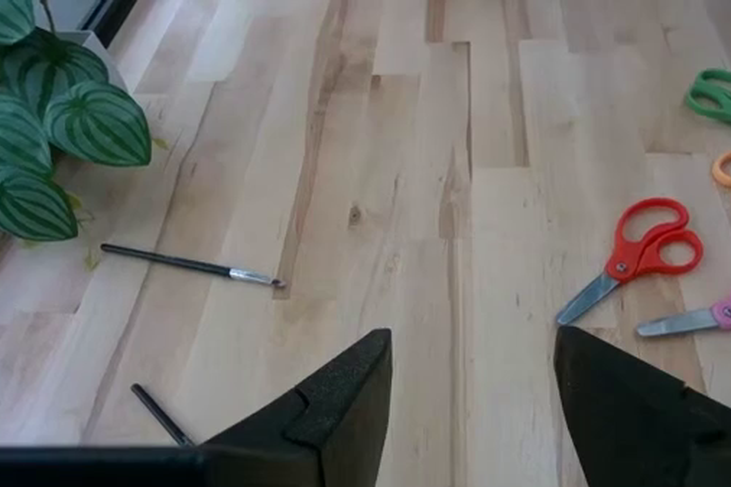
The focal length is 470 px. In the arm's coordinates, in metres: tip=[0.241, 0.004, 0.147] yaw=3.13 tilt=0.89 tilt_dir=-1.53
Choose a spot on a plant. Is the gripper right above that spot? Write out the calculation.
Plant: pixel (45, 101)
Where the gripper would land: (472, 457)
Gap right in the image ≈ -0.274 m
Gap up in the image ≈ 0.210 m
Image right, in the arm's axes = (cos(yaw), sin(yaw)) = (cos(3.13), sin(3.13)) = (-1.000, 0.012)
Image up, in the arm's axes = (-sin(yaw), cos(yaw)) = (-0.012, -1.000)
Move = gap right × image right + gap up × image up = -0.274 × (-1.000, 0.012) + 0.210 × (-0.012, -1.000) = (0.271, -0.213) m
Target = tip + move = (0.241, 0.004) + (0.271, -0.213) = (0.512, -0.209) m
Distance to move = √(0.271² + (-0.213)²) = 0.345 m
Lined up (within 0.02 m)? 0.345 ≥ 0.02, so no
